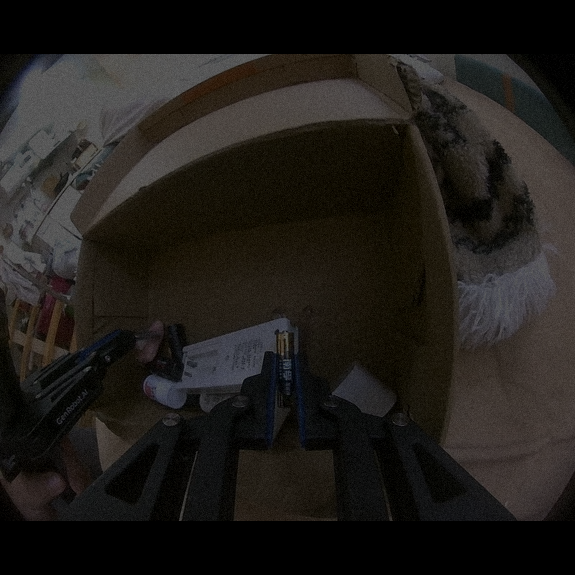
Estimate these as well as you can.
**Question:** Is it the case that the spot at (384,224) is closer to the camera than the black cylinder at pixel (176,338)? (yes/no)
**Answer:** yes

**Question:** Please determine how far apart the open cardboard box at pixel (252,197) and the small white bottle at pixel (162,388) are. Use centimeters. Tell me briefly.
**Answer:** I get 18.0 cm.

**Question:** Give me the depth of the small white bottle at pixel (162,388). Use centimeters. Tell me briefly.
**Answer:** About 17.1 cm from the camera.

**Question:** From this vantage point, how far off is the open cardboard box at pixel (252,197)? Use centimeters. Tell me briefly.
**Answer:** Somewhere near 13.6 cm.

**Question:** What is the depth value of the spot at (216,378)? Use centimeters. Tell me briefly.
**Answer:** About 15.1 cm from the camera.

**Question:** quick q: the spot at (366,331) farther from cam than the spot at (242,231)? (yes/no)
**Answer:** no

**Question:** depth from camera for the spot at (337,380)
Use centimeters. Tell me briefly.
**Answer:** It's about 15.6 cm away.

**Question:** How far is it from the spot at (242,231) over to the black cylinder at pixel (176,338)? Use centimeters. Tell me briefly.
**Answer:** Just about 12.1 cm.

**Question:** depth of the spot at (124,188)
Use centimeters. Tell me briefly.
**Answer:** 13.4 cm, roughly.

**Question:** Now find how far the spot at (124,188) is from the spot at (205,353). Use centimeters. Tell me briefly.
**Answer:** Somewhere around 16.5 cm.

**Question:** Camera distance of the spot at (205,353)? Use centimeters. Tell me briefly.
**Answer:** Looks like 17.7 cm.

